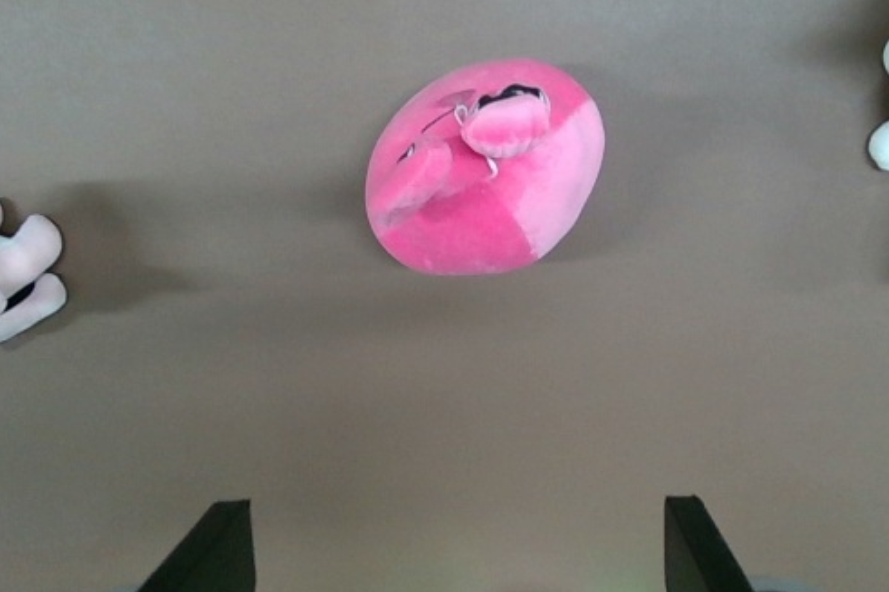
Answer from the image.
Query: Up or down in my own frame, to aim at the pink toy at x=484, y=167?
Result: up
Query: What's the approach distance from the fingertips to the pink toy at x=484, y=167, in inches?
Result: 11.2
